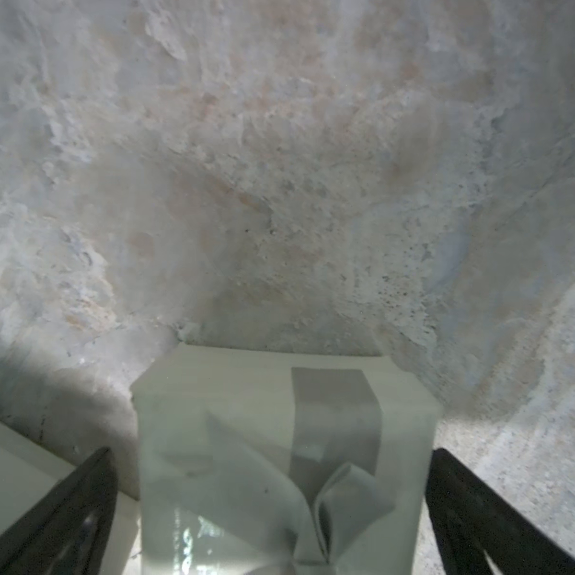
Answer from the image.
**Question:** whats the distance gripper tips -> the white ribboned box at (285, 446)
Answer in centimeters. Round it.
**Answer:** 3 centimeters

